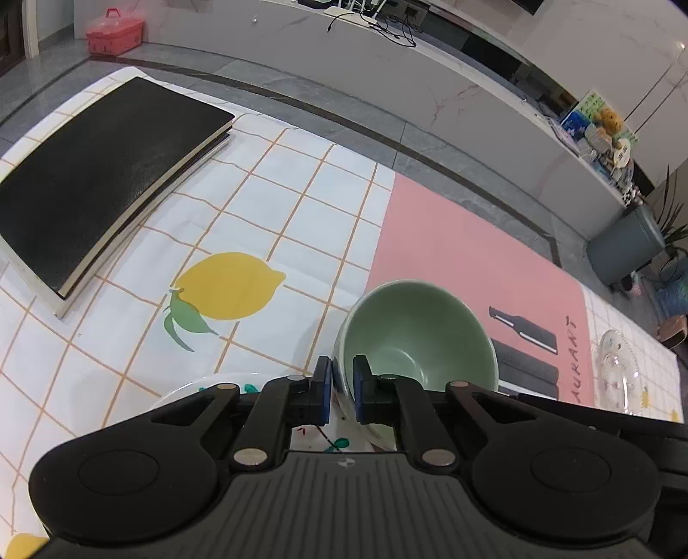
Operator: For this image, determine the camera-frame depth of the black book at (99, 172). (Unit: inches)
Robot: The camera is 6.9 in from the black book at (99, 172).
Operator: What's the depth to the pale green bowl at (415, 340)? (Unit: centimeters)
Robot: Roughly 19.4 cm from the viewpoint.
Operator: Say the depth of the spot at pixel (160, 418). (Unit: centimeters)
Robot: About 7.0 cm from the camera.
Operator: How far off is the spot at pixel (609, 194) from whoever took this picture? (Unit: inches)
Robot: Somewhere near 41.3 in.
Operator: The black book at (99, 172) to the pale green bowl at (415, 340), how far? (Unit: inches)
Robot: Roughly 10.0 in in a straight line.
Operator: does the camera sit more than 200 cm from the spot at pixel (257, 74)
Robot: no
